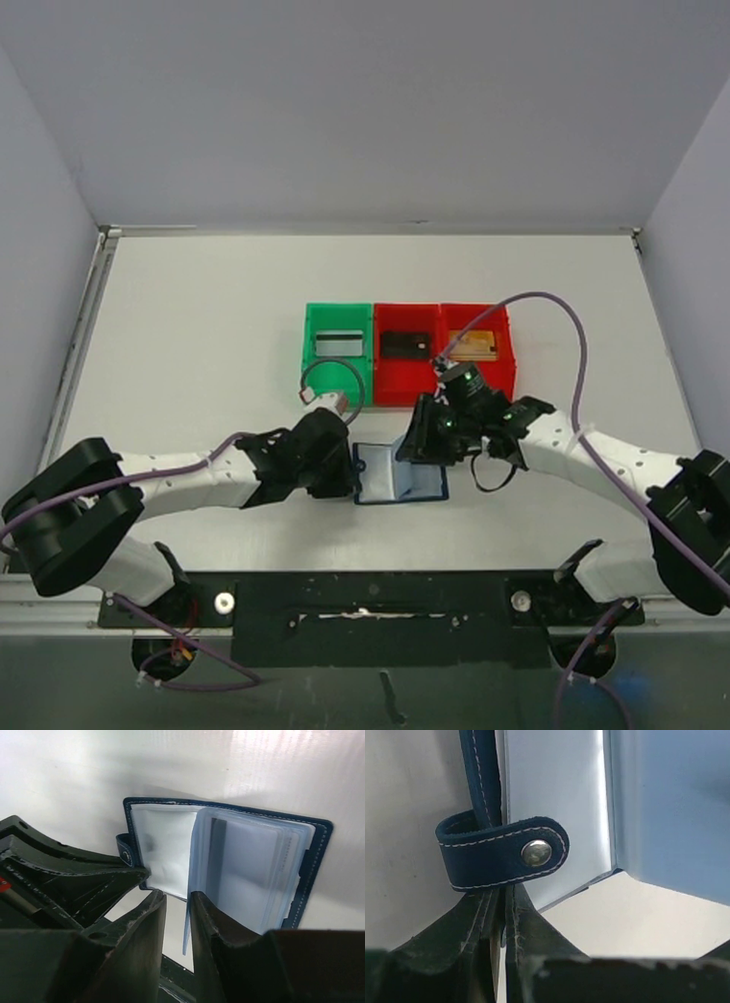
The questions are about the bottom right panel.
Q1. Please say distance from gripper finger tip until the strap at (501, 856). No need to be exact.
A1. 1 inch.

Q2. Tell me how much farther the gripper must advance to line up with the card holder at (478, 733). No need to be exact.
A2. 1 inch.

